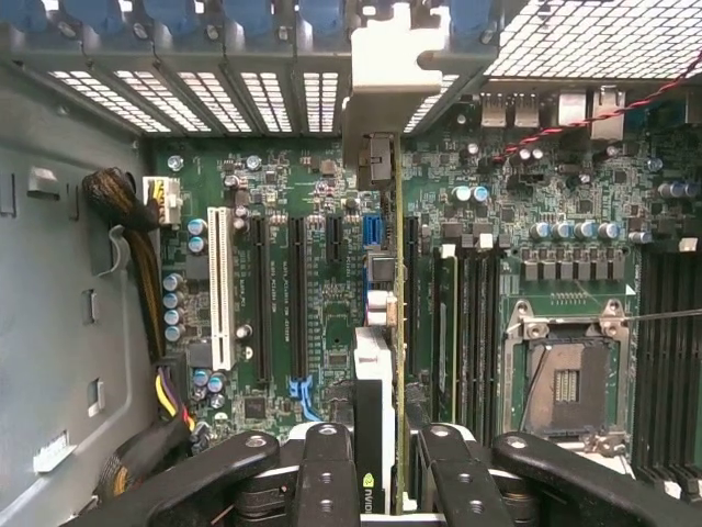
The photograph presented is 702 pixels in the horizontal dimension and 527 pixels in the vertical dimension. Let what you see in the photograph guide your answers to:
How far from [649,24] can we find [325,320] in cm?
18.9

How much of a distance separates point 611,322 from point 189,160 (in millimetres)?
254

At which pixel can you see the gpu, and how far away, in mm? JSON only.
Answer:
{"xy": [375, 374], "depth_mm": 125}

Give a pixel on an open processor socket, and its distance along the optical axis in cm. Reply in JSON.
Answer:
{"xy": [565, 379], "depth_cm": 25.2}

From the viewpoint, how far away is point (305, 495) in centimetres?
7.7

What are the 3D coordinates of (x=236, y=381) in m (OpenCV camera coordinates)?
(-0.064, 0.063, 0.241)

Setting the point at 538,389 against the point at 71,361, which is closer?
the point at 71,361

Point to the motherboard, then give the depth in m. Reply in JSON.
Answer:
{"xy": [295, 187], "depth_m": 0.235}

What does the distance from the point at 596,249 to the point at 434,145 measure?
0.112m

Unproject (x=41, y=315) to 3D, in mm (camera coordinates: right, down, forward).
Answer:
(-106, 16, 147)

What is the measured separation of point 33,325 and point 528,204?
23.6 centimetres

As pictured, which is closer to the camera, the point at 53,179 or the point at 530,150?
the point at 53,179

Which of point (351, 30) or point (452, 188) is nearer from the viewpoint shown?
point (351, 30)

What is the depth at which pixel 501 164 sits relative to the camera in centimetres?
22.5

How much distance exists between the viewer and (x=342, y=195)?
0.778 ft

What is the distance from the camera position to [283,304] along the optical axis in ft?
0.786

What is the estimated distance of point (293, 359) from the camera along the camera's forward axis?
0.783ft

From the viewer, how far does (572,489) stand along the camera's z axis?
85 mm

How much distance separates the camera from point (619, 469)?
245 mm

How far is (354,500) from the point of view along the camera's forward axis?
3.01 inches
